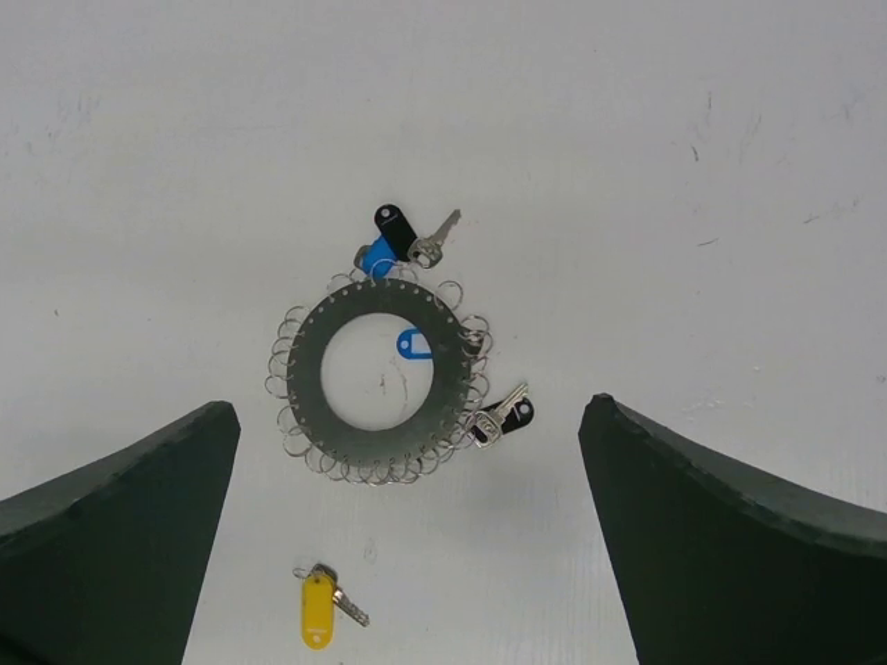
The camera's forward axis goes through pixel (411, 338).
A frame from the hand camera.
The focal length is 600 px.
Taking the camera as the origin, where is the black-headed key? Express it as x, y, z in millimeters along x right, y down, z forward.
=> -13, -84, 454
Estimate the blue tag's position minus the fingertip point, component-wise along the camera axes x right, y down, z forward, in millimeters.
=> -1, -12, 289
